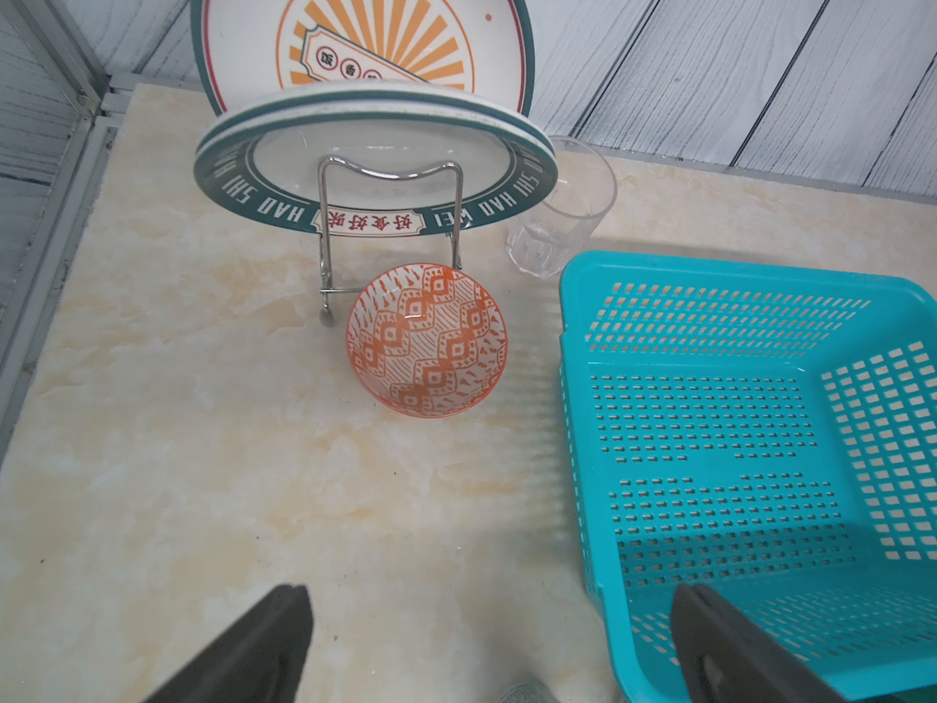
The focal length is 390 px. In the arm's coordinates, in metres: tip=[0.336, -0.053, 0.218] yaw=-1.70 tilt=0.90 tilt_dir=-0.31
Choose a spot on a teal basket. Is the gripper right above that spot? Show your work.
Teal basket: pixel (796, 464)
Where the gripper would land: (419, 569)
Gap right in the image ~ 0.348 m
Gap up in the image ~ 0.080 m
Image right, in the arm's axes = (cos(yaw), sin(yaw)) = (cos(-1.70), sin(-1.70)) = (-0.129, -0.992)
Image up, in the arm's axes = (-sin(yaw), cos(yaw)) = (0.992, -0.129)
Move = gap right * image right + gap up * image up = 0.348 * (-0.129, -0.992) + 0.080 * (0.992, -0.129) = (0.034, -0.356) m
Goal = tip + move = (0.336, -0.053) + (0.034, -0.356) = (0.370, -0.409) m
Length of the move = sqrt(0.034**2 + (-0.356)**2) = 0.358 m
Lined up (within 0.02 m)? 0.358 >= 0.02, so no
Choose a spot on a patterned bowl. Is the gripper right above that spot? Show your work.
Patterned bowl: pixel (425, 335)
Where the gripper would land: (419, 569)
Gap right in the image ~ -0.005 m
Gap up in the image ~ 0.168 m
Image right, in the arm's axes = (cos(yaw), sin(yaw)) = (cos(-1.70), sin(-1.70)) = (-0.129, -0.992)
Image up, in the arm's axes = (-sin(yaw), cos(yaw)) = (0.992, -0.129)
Move = gap right * image right + gap up * image up = -0.005 * (-0.129, -0.992) + 0.168 * (0.992, -0.129) = (0.167, -0.017) m
Goal = tip + move = (0.336, -0.053) + (0.167, -0.017) = (0.503, -0.070) m
Length of the move = sqrt(0.167**2 + (-0.017)**2) = 0.168 m
Lined up (within 0.02 m)? 0.168 >= 0.02, so no
